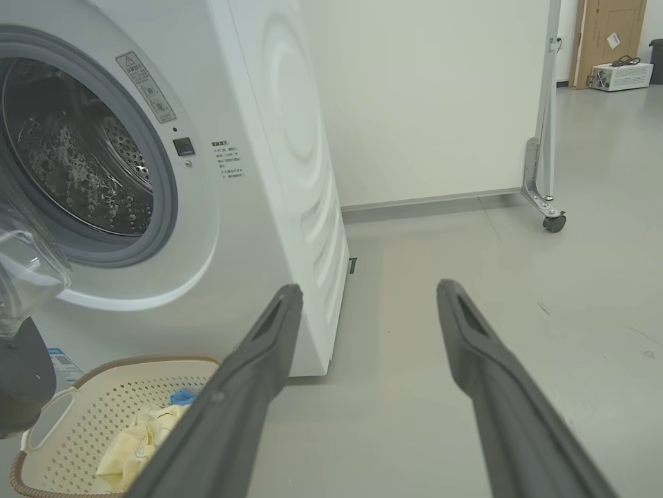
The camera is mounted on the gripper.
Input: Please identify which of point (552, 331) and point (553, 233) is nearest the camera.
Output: Point (552, 331).
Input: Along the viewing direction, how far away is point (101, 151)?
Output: 0.649 metres.
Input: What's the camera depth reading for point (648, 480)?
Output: 0.410 metres.
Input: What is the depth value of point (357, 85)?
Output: 0.958 metres.
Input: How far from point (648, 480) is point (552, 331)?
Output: 0.287 metres.
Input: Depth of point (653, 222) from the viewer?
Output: 0.875 metres.
